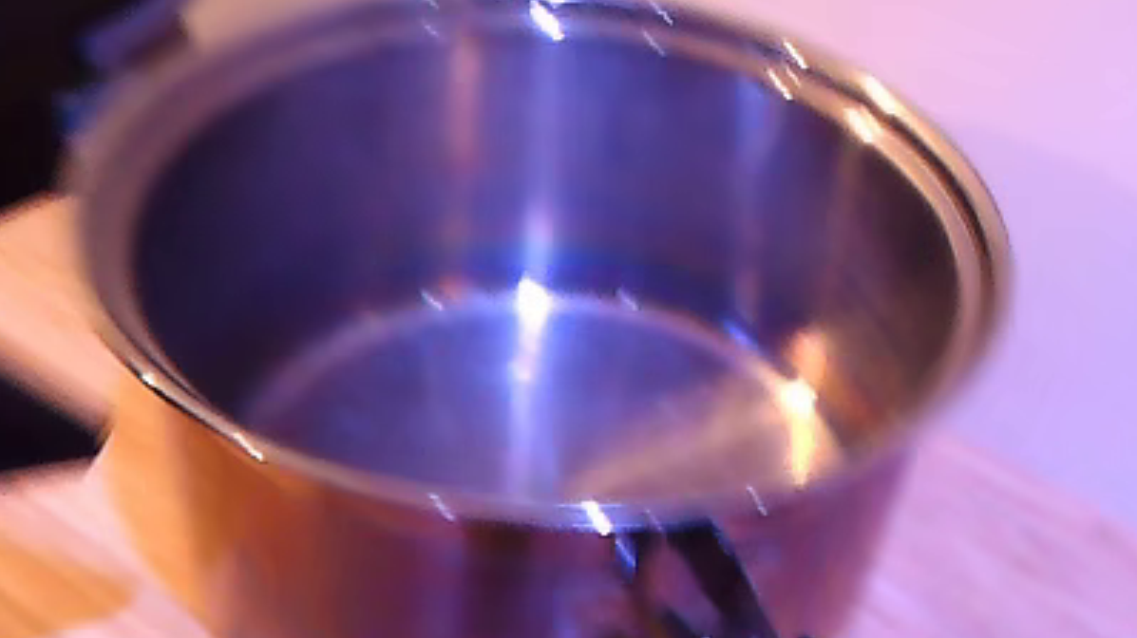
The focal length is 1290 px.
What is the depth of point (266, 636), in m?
0.320
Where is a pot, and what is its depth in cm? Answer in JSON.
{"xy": [497, 280], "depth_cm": 46.2}
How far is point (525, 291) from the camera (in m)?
0.466
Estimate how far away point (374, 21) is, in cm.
39.2
